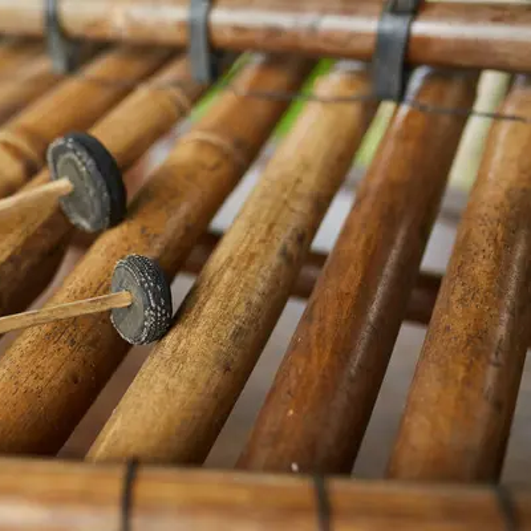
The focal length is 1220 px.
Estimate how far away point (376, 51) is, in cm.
74.6
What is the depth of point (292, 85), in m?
0.812
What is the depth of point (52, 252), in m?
0.692
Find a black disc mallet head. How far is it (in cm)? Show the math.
Pixel: (88, 182)
Edge pixels: (68, 134), (109, 227)
Apparent size = sqrt((109 - 68)^2 + (227 - 134)^2) = 102 px
Physical size ≈ 5.5 cm
Distance = focal length * physical size / apparent size = 1220 * 5.5 / 102 = 65.8 cm
